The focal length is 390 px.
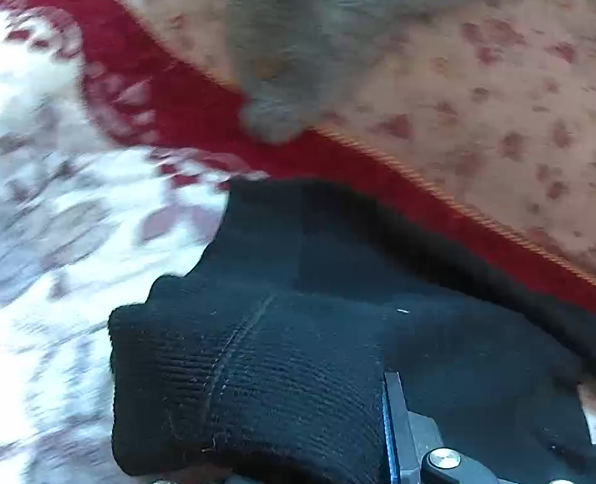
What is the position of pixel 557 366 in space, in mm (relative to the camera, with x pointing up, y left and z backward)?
(-76, -163, -197)

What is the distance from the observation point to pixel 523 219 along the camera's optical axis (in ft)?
1.163

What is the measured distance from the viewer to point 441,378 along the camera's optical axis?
0.539ft

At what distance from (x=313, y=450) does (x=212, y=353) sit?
0.034 m

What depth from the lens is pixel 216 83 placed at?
0.386 m

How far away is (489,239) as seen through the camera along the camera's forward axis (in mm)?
353

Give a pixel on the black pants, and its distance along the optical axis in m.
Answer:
(261, 385), 0.083 m

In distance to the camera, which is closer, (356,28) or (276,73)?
(356,28)

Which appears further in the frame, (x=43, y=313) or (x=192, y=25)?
(x=192, y=25)

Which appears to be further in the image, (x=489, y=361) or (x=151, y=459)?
(x=489, y=361)

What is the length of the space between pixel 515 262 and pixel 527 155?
11.3 cm

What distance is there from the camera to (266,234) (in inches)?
8.55

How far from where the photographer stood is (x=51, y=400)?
15.4 centimetres

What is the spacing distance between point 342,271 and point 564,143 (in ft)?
0.996

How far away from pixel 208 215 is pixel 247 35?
221mm

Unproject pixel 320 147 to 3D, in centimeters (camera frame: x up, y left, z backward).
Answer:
(9.3, -2.0, -37.3)

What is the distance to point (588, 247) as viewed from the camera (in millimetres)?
335

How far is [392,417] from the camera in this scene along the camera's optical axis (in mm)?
89
